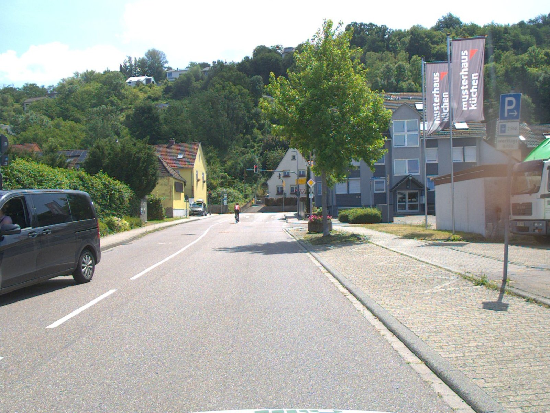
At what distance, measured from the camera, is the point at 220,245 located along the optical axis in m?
20.3

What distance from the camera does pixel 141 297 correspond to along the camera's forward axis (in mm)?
9111

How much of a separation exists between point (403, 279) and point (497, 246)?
6.71m

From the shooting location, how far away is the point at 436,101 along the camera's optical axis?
23825 millimetres

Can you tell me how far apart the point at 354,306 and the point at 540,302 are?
257 centimetres

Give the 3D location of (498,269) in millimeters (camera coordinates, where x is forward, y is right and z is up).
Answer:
(10959, 4385, -1178)

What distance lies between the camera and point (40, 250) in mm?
9678

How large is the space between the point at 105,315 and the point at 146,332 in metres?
1.28

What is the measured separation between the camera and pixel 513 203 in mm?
18765

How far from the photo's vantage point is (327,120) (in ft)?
66.7

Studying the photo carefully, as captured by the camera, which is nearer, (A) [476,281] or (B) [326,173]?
(A) [476,281]

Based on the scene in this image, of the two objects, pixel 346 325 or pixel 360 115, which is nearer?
pixel 346 325

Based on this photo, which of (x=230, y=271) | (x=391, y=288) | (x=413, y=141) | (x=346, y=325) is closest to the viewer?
(x=346, y=325)

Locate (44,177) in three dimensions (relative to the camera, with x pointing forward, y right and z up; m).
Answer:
(21.83, -9.10, 1.08)

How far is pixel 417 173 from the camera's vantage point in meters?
54.6

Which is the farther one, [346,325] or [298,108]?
[298,108]

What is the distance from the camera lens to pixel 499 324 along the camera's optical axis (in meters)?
6.64

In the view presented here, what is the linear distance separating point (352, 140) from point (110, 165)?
887 inches

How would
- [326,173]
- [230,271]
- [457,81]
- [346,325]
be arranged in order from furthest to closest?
[326,173]
[457,81]
[230,271]
[346,325]

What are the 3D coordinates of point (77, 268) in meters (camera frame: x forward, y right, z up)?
(11.04, -3.93, -1.17)

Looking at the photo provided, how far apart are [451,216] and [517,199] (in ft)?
17.4

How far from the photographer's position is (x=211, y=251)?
1831cm

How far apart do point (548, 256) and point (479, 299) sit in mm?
6395
